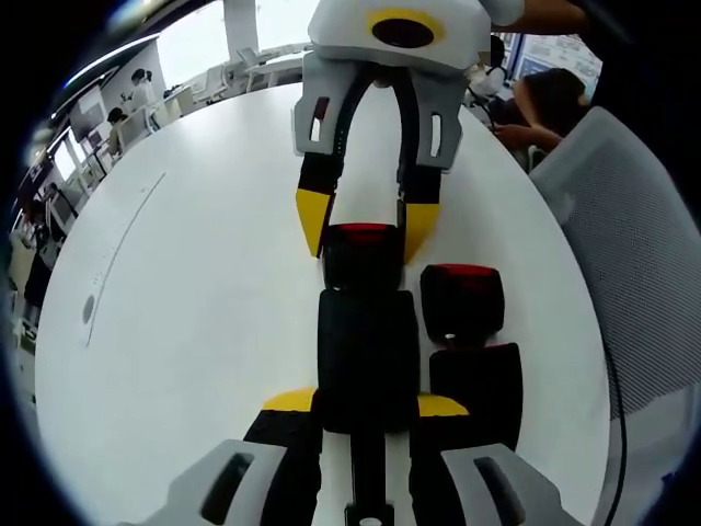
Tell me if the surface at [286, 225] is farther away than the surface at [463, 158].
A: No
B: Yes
A
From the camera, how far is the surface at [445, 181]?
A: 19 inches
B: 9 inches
B
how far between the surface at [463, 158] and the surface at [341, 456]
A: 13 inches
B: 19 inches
A
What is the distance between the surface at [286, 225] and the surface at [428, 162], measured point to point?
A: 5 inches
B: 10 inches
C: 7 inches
A
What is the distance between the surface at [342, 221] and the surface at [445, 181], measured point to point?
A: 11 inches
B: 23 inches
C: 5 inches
C
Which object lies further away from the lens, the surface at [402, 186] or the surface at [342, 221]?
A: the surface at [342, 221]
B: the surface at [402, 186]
A
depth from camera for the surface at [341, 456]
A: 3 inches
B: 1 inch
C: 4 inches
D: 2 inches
C
